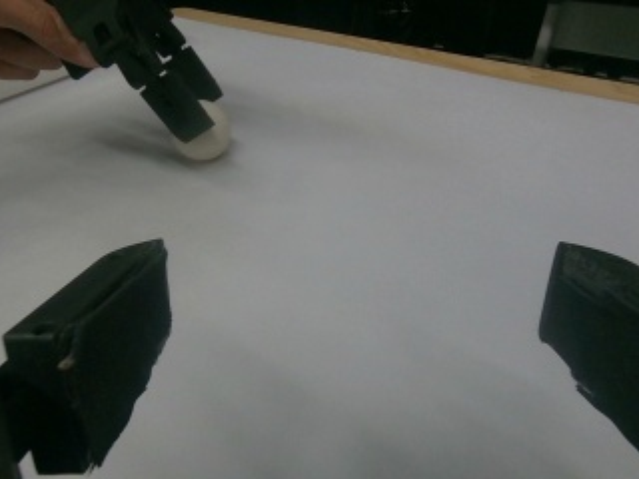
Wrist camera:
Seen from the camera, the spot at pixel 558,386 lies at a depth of 6.7 inches.
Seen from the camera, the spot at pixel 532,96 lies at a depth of 14.3 inches.
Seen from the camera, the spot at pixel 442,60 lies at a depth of 18.6 inches.
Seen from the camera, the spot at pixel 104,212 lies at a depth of 10.3 inches.
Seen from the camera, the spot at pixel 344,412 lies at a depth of 6.5 inches.
